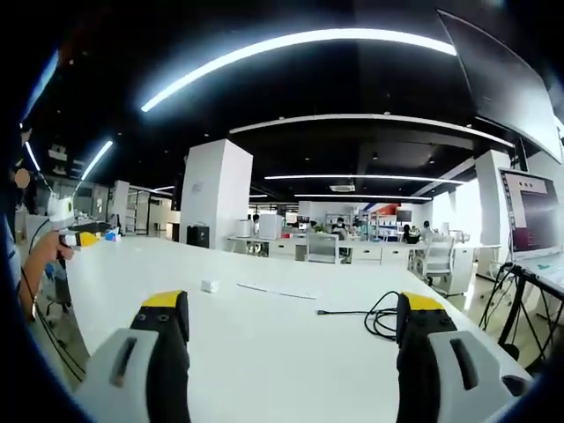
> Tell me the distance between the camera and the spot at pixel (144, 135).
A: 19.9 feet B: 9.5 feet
B
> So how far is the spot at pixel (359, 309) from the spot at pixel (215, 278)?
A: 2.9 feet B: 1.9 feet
B
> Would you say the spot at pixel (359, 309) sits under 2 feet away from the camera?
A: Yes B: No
A
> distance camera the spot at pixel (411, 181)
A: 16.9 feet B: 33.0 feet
A
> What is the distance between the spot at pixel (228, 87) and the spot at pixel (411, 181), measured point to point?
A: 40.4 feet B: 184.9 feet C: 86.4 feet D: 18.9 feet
D
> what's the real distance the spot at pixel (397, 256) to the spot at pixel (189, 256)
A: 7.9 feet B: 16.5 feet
A
